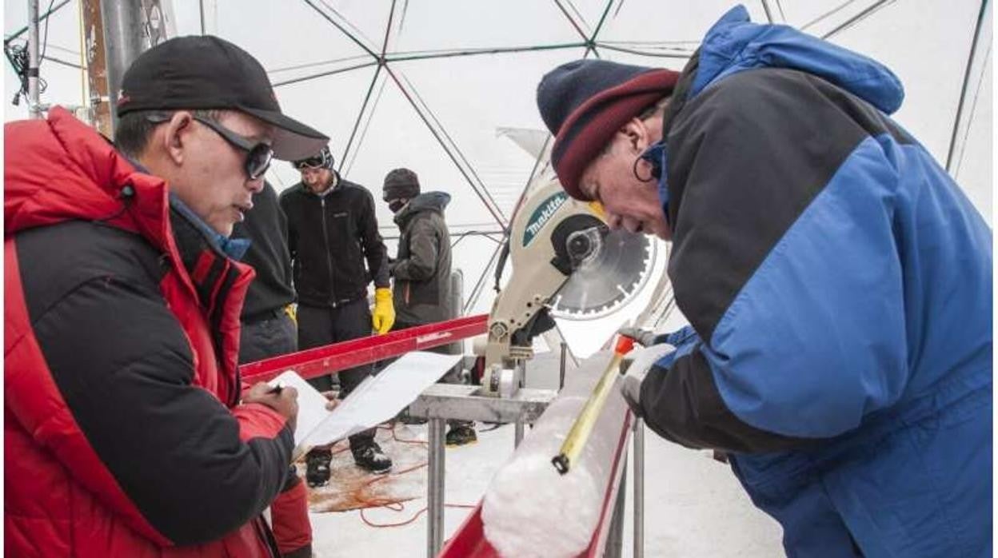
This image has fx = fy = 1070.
What distance separates the black sunglasses at column 242, row 143 from the black baseball cap at column 212, row 89, in mm? Format: JSON
Answer:
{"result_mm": 76}
Does the black sunglasses at column 242, row 143 or pixel column 38, row 408 sit farther from the camera? Format: JSON
Answer:
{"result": "black sunglasses at column 242, row 143"}
distance camera pixel column 865, row 257
Answer in mm. Format: JSON
Answer:
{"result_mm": 1071}
distance from camera to the black baseball cap at column 212, row 89, in mm? Format: JSON
Answer:
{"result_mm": 1342}
Is pixel column 940, row 420 out past 500 mm from the camera? Format: JSON
Answer:
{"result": true}
In this picture, how far from the camera is pixel column 81, row 471, in mm? Format: JSON
Answer:
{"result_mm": 1178}
